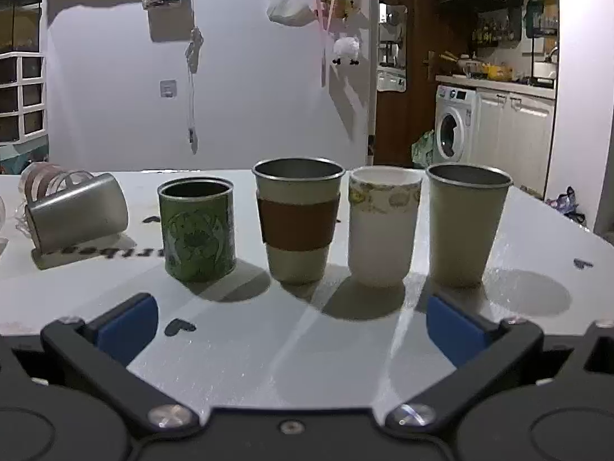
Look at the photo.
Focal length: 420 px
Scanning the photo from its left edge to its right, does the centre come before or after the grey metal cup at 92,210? After
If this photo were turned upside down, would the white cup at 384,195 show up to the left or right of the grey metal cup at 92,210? Left
